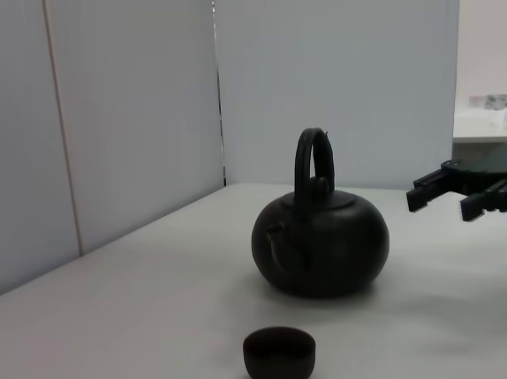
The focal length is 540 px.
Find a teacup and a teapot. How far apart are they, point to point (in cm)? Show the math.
Teacup: at (278, 355), depth ≈ 39.2 cm
Teapot: at (321, 242), depth ≈ 47.1 cm
Gap in the image plane ≈ 9.0 cm
Depth gap = 47.1 − 39.2 = 7.9 cm
Total distance = √(gap in the image plane² + depth gap²) = √(9.0² + 7.9²) = 12.0 cm
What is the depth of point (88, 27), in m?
0.672
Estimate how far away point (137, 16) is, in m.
0.762
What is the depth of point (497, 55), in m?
2.287
